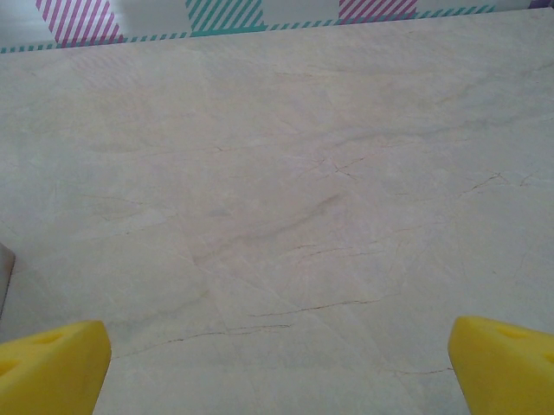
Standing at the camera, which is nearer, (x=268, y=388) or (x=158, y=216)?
(x=268, y=388)

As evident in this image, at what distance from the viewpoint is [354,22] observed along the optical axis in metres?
0.397

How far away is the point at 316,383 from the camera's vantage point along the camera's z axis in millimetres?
146

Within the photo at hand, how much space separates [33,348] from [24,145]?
26.3 centimetres

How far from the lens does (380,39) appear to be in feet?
1.103

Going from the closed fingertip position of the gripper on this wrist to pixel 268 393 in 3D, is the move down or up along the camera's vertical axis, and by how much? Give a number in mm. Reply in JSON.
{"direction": "down", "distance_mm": 44}

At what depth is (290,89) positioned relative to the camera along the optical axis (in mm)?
293

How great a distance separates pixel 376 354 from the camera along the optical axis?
15.1 cm

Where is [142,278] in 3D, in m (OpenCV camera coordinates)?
(-0.072, 0.039, 0.186)

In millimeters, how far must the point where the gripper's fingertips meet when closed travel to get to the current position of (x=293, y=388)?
67

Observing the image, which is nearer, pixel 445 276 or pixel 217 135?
pixel 445 276

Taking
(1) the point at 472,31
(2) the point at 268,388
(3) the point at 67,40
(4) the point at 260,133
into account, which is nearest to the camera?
(2) the point at 268,388

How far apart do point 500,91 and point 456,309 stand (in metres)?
0.198

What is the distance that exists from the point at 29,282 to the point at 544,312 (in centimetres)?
26.6

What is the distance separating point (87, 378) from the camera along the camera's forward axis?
0.085m

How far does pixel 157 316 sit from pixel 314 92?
8.40 inches

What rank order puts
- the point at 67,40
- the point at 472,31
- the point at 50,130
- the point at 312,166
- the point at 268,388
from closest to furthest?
1. the point at 268,388
2. the point at 312,166
3. the point at 50,130
4. the point at 472,31
5. the point at 67,40

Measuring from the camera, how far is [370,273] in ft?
0.578

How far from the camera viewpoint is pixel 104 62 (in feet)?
1.174

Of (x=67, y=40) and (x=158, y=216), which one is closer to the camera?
(x=158, y=216)

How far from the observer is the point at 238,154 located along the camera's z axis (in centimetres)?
24.5

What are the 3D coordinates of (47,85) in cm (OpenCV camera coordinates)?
(-22.7, -12.4, 33.8)

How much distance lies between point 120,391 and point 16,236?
13.1 centimetres

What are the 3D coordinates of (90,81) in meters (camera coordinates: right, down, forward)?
(-0.181, -0.126, 0.334)

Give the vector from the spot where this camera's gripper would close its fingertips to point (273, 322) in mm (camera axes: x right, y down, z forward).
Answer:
(-1, 20, 72)

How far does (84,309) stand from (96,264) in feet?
0.092

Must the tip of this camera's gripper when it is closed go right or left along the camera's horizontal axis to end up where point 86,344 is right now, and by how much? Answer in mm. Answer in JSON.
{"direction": "left", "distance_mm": 48}
